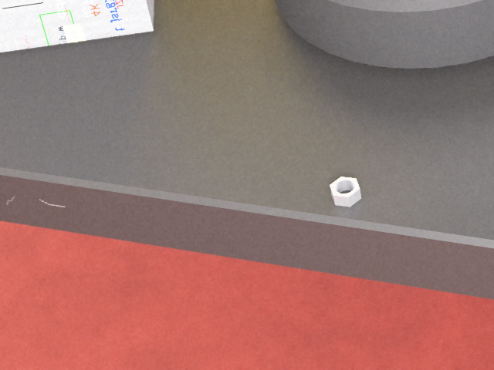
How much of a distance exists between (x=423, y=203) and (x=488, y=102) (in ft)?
0.183

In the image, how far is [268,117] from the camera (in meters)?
0.665

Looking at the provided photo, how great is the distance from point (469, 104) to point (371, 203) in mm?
60

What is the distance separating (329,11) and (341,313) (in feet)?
2.998

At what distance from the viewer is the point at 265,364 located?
153.0 cm

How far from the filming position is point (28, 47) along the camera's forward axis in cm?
71.7

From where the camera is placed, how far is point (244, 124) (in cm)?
66.4

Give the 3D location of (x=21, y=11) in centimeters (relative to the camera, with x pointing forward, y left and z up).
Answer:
(70.5, 9.0, 6.9)

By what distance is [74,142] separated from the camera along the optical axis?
67.2cm

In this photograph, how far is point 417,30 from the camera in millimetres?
653

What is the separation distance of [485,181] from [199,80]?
0.418ft

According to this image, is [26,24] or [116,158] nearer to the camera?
[116,158]

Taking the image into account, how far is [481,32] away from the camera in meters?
0.655

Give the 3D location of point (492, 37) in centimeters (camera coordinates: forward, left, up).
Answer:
(65.8, -9.1, 5.5)

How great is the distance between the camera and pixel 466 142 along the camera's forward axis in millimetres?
638

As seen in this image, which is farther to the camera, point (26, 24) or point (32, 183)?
point (26, 24)

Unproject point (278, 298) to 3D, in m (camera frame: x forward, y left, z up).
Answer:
(1.583, -0.028, -0.101)

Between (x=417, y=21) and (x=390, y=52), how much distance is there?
1.8cm

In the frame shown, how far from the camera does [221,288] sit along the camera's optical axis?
160.3 centimetres

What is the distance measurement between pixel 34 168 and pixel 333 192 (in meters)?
0.118

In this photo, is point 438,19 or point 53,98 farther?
point 53,98
